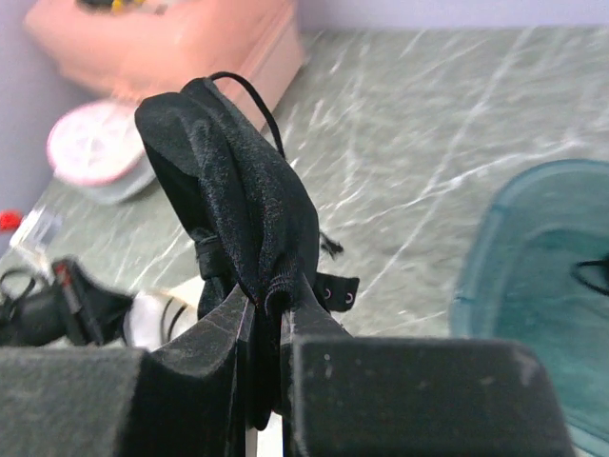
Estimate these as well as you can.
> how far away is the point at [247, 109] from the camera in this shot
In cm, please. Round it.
60 cm or so.
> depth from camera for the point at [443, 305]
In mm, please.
Its depth is about 463 mm.
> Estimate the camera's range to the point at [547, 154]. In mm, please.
502 mm.
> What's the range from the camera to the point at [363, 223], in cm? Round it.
That's 54 cm.
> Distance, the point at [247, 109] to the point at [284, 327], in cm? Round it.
Approximately 55 cm.
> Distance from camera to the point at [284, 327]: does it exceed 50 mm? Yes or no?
Yes
